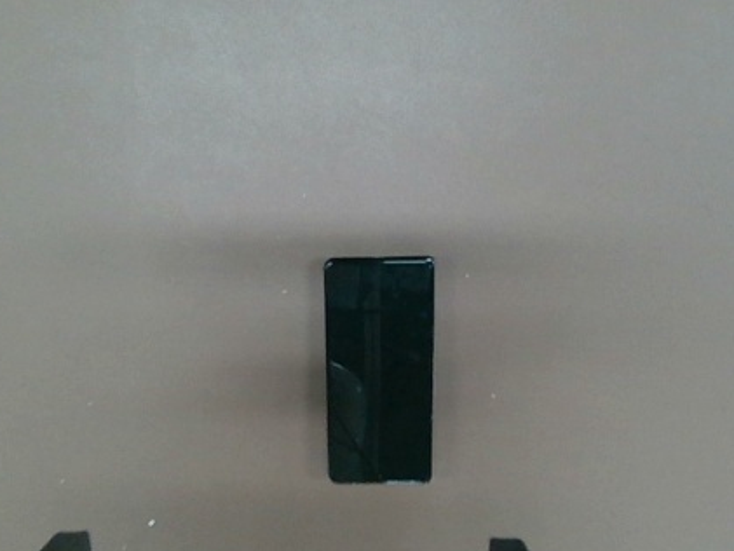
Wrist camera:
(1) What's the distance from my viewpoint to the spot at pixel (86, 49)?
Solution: Roughly 411 mm.
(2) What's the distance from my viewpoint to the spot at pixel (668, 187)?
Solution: Roughly 446 mm.
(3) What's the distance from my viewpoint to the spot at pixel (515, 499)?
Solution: Roughly 479 mm.
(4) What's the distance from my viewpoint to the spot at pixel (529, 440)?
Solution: Roughly 472 mm.
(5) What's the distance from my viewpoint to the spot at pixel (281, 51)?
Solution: Roughly 418 mm.
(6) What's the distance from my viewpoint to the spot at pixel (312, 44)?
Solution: Roughly 418 mm.
